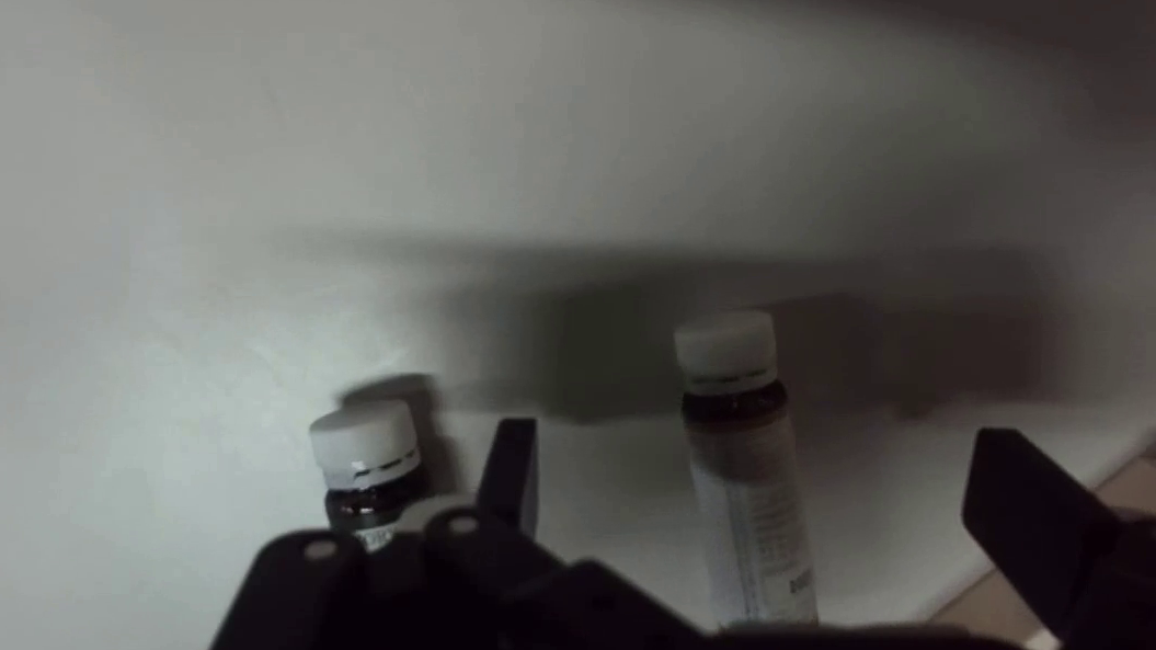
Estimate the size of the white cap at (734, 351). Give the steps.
True span ≈ 2.1 cm
Edges: (679, 361), (775, 345)
Span in pixels = √((775 − 679)² + (361 − 345)²) = 97 px
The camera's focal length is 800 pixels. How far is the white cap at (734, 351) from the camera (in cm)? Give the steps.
Distance = focal length × true span ÷ span in pixels = 800 × 2.1 ÷ 97 = 17.3 cm
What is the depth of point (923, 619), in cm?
21.0
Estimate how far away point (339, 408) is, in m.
0.188
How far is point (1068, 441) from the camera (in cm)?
20.1
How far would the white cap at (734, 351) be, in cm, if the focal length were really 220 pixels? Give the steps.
Distance = focal length × true span ÷ span in pixels = 220 × 2.1 ÷ 97 = 4.8 cm
